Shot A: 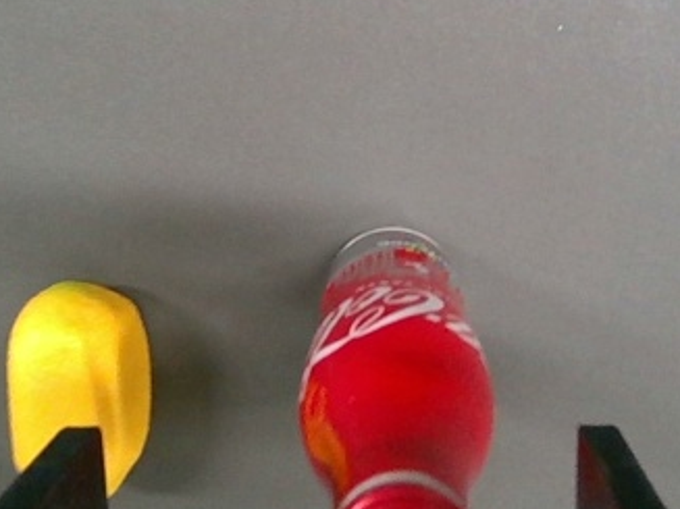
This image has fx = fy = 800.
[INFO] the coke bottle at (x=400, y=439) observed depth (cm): 16.3
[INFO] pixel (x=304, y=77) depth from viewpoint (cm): 29.4
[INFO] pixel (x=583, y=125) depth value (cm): 29.5
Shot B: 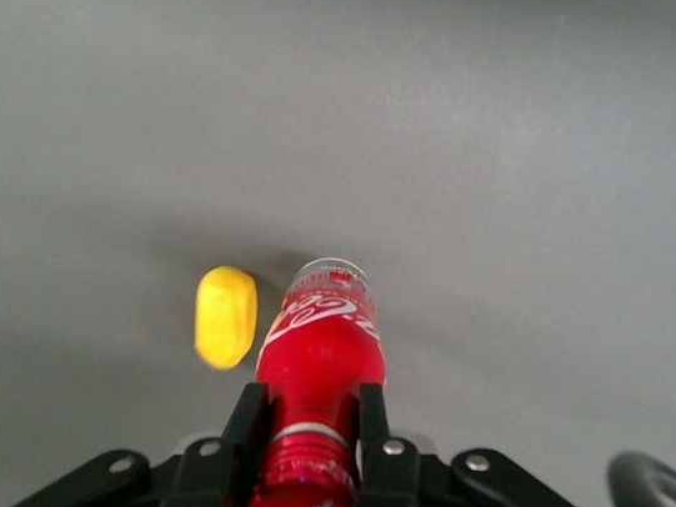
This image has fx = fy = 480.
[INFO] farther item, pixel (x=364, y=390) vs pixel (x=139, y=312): pixel (x=139, y=312)
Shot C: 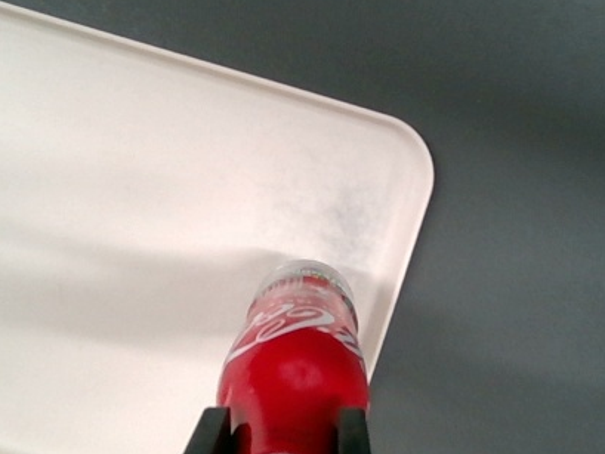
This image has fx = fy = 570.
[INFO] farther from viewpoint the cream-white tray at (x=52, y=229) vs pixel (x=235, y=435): cream-white tray at (x=52, y=229)
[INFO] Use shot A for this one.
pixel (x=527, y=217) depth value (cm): 30.4
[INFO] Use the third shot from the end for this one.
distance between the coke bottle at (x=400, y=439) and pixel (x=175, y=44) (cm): 18.8
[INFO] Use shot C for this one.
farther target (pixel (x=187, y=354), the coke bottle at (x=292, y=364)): pixel (x=187, y=354)
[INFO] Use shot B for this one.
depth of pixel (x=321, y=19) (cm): 35.3
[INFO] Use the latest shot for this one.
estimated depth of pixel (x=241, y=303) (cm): 33.9
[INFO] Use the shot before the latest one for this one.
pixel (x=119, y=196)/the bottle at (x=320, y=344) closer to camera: bottle at (x=320, y=344)
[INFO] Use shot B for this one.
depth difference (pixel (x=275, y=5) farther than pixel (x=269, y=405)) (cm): 20.8
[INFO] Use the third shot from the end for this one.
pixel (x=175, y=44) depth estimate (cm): 29.3
